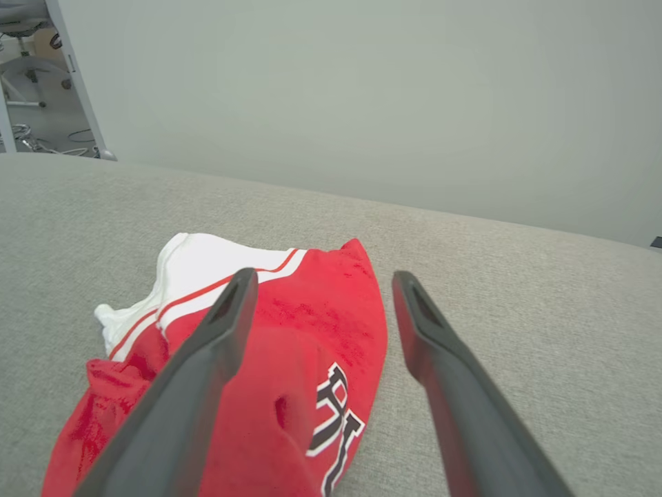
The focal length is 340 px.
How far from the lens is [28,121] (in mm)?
1692

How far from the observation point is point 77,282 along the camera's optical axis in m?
0.271

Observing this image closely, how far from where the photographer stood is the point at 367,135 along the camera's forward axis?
594 millimetres

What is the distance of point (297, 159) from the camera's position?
0.661 m

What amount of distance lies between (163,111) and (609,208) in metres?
0.837

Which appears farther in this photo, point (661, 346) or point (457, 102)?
point (457, 102)

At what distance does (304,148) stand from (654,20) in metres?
0.514

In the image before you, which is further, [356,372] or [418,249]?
[418,249]

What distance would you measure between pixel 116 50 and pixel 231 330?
0.803 m

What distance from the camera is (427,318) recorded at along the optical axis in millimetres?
87

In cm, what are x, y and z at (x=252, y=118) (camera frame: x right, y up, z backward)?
(-14.9, 24.9, -63.8)

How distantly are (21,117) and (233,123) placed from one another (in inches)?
77.65

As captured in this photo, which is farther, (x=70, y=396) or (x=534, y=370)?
(x=534, y=370)

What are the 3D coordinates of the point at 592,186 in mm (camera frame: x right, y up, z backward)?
(407, 96, -538)

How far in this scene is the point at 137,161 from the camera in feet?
2.607

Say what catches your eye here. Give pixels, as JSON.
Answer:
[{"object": "garment", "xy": [313, 346]}]

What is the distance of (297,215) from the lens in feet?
1.257

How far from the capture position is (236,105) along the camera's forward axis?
24.86 inches
